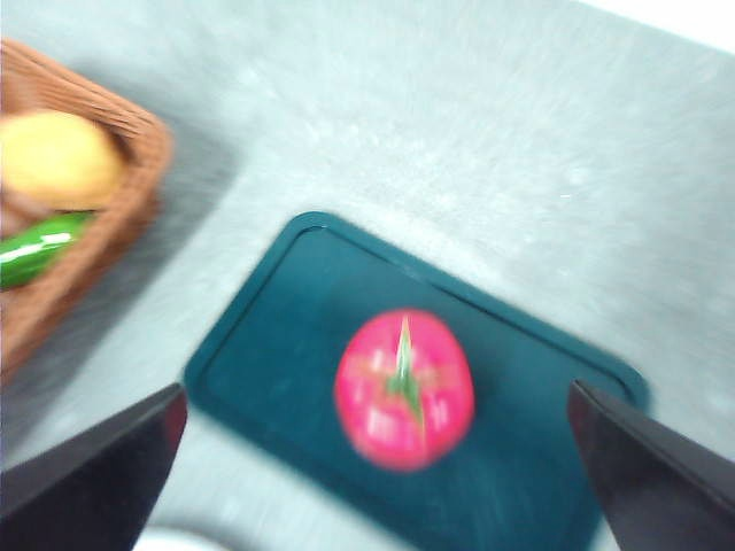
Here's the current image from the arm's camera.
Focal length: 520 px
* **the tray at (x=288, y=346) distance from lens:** 34 cm
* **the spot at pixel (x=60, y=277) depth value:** 30 cm
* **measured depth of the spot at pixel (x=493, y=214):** 37 cm
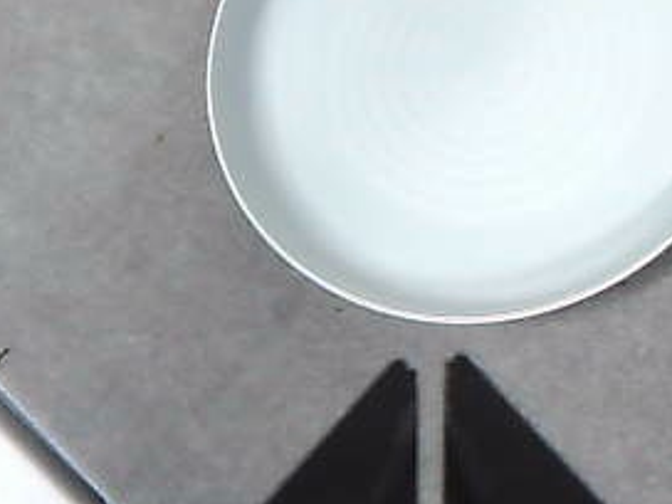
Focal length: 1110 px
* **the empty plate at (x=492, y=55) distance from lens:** 36 cm
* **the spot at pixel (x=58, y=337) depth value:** 40 cm
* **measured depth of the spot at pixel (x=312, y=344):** 36 cm
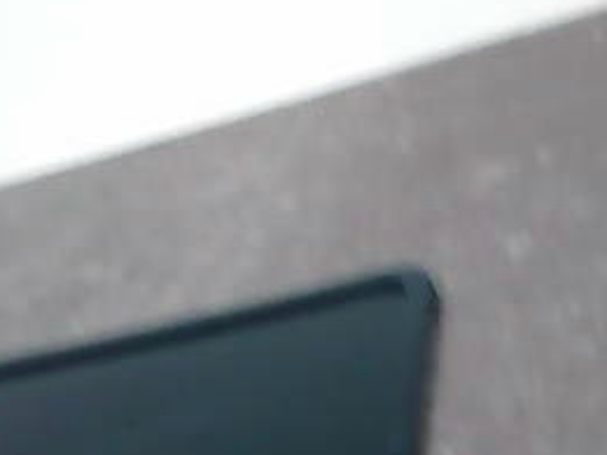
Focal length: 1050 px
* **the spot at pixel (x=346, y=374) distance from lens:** 44 cm
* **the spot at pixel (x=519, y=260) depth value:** 47 cm
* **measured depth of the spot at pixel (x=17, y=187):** 83 cm
